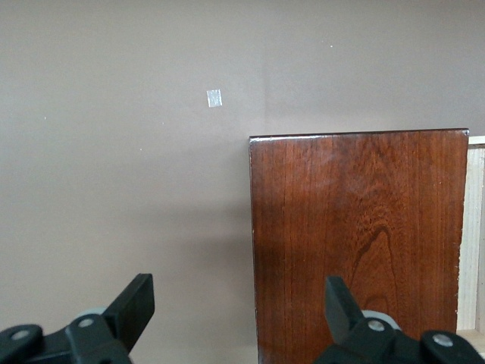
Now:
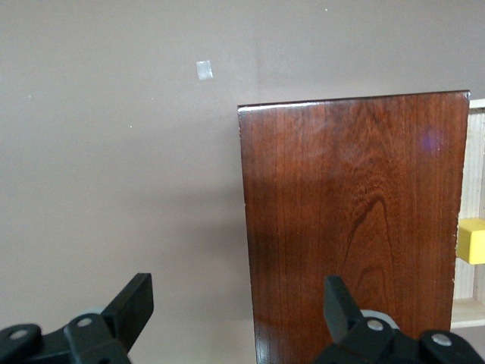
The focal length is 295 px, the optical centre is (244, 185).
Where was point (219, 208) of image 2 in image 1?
[223, 232]
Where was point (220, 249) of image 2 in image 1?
[223, 272]
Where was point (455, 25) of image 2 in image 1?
[452, 65]
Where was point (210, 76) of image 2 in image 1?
[219, 104]
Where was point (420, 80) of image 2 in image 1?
[419, 113]
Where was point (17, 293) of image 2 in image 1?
[15, 312]
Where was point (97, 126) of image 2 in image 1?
[108, 148]
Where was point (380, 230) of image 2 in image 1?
[384, 260]
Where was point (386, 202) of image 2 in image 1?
[390, 233]
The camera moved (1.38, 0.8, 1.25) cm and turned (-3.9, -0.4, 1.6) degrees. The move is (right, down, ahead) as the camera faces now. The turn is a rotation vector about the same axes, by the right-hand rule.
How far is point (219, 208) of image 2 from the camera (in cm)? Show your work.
Match in image 1: (223, 232)
Lens distortion: small
Without the rotation = (223, 232) rotated by (3.9, 0.4, -1.6) degrees = (226, 212)
Parallax in x = 226 - 219 = 7 px, too small to triangulate
Depth ≈ 56.6 cm
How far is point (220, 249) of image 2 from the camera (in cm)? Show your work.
Match in image 1: (223, 272)
Lens distortion: small
Without the rotation = (223, 272) rotated by (3.9, 0.4, -1.6) degrees = (228, 251)
Parallax in x = 228 - 220 = 8 px, too small to triangulate
Depth ≈ 58.3 cm
